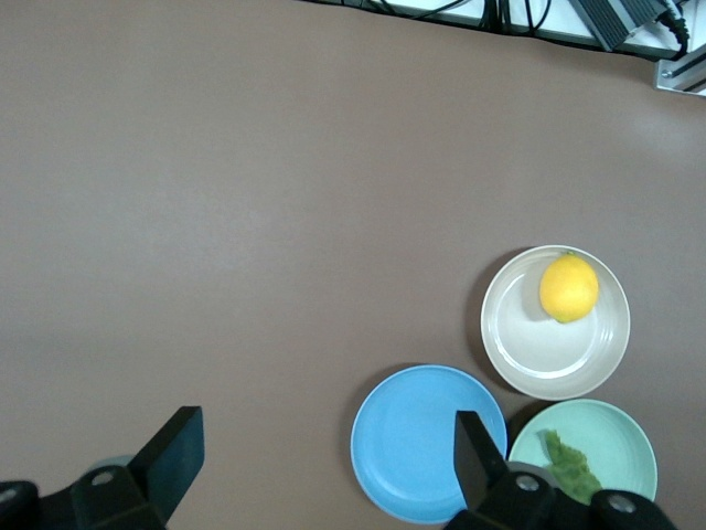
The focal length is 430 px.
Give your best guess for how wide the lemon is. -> 7.2 centimeters.
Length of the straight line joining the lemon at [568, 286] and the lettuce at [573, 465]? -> 23.9 centimeters.
